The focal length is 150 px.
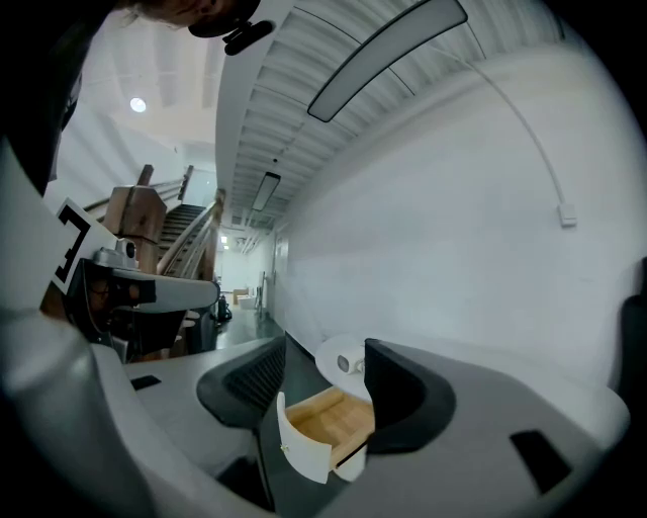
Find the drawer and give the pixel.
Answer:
(325, 426)

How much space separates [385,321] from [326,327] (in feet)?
2.52

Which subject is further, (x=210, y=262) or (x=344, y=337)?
(x=210, y=262)

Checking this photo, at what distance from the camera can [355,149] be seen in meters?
1.46

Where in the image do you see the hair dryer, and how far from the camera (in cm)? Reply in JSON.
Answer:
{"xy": [348, 363], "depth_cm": 43.4}

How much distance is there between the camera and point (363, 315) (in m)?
1.15

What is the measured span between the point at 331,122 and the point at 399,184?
112.5cm

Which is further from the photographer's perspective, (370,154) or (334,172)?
(334,172)

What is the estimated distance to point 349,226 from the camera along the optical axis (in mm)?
1427

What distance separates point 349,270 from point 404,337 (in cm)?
72.0

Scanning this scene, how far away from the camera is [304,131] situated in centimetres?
143.9

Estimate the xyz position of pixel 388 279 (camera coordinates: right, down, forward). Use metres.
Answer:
(0.459, 0.129, 0.998)

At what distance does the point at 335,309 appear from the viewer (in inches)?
57.79

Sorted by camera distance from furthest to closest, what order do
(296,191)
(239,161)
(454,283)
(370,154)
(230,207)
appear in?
(230,207)
(296,191)
(239,161)
(370,154)
(454,283)

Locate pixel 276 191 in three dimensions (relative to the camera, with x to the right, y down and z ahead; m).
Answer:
(-0.927, -1.397, 2.803)

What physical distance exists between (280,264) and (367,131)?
278.6 centimetres

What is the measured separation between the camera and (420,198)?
844 mm

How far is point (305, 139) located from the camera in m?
1.56

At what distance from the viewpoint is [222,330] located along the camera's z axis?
238.6cm
